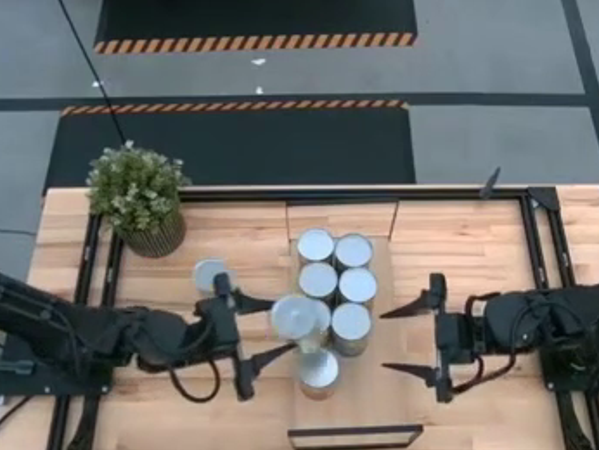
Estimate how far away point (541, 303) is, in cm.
67.6
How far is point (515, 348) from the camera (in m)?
0.75
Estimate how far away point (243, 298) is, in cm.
78.5
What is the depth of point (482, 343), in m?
0.75
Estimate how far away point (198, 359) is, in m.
0.76
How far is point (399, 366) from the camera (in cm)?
79.2
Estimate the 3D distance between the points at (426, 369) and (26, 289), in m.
0.54
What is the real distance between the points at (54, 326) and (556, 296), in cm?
66.5
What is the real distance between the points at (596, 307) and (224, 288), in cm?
50.2
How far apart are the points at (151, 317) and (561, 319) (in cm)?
53.2
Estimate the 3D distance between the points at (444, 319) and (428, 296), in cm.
7.5
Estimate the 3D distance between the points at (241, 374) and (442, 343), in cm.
27.0
